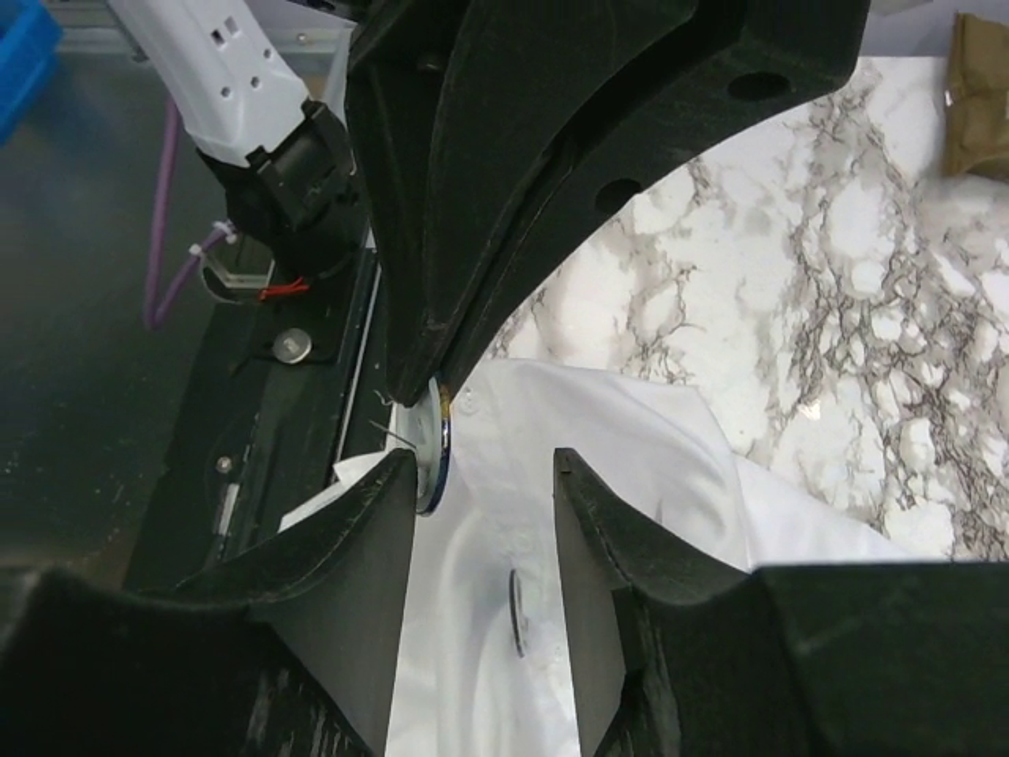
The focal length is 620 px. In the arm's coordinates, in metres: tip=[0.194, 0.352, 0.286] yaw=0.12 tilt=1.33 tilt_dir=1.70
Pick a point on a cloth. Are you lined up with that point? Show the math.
Cloth: pixel (470, 697)
Spot straight below the gripper: (514, 578)
Gap right in the image ≈ -0.023 m
Gap up in the image ≈ -0.055 m
Image right, in the arm's axes = (cos(yaw), sin(yaw)) = (cos(0.12), sin(0.12)) = (0.993, 0.120)
Image up, in the arm's axes = (-sin(yaw), cos(yaw)) = (-0.120, 0.993)
Move = gap right × image right + gap up × image up = -0.023 × (0.993, 0.120) + (-0.055) × (-0.120, 0.993) = (-0.016, -0.057) m
Target = tip + move = (0.194, 0.352) + (-0.016, -0.057) = (0.178, 0.295) m
Length of the move = √((-0.016)² + (-0.057)²) = 0.059 m
Lined up (within 0.02 m)? 0.059 ≥ 0.02, so no
